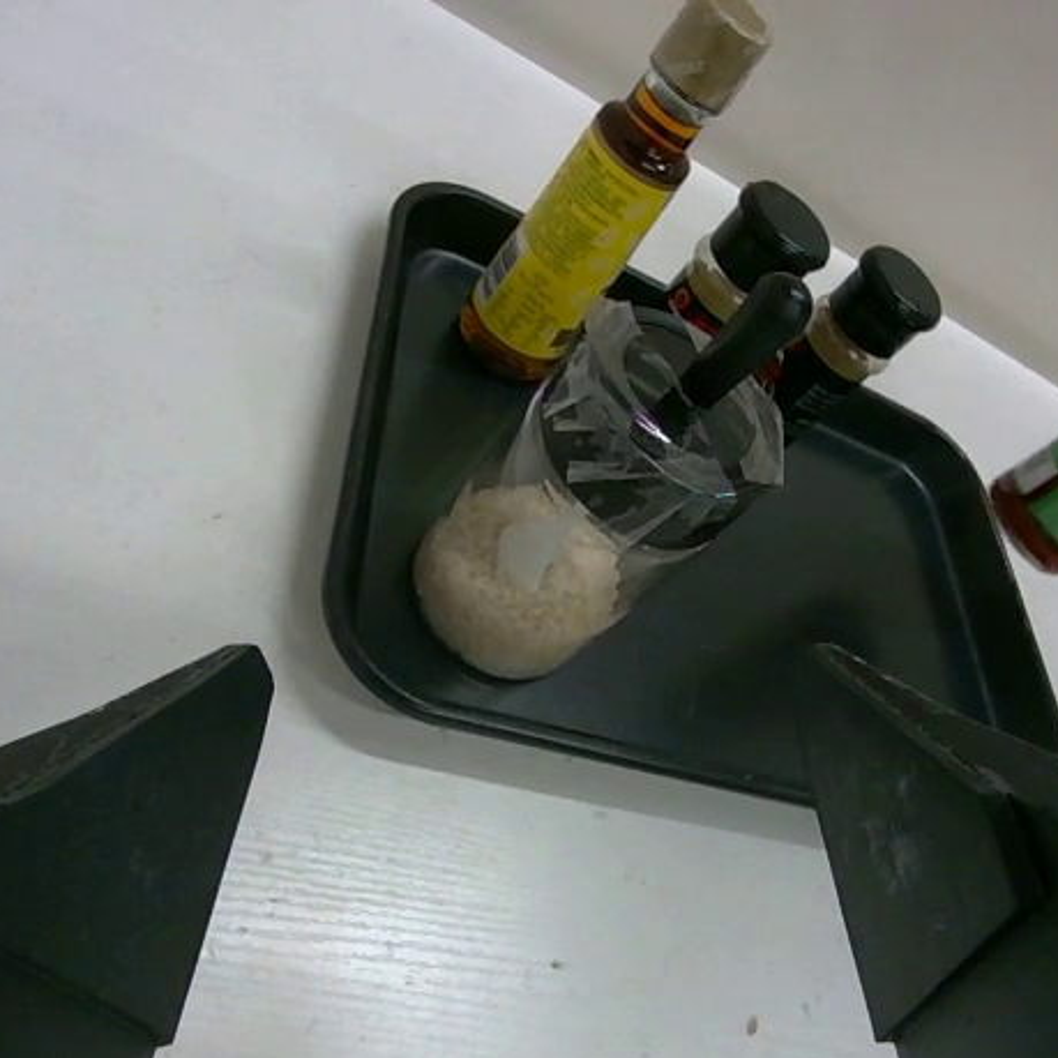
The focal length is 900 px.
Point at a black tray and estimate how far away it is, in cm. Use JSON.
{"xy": [851, 558], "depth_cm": 42.7}
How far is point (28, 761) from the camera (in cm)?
9.4
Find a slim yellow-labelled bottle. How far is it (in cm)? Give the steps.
Pixel: (625, 167)
Edges: (573, 153), (657, 213)
Span in the image = √((657 − 573)² + (213 − 153)²) = 103 px
True span ≈ 3.4 cm
Distance = focal length × true span / span in the image = 900 × 3.4 / 103 = 29.7 cm
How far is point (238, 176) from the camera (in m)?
0.342
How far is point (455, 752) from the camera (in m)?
0.269
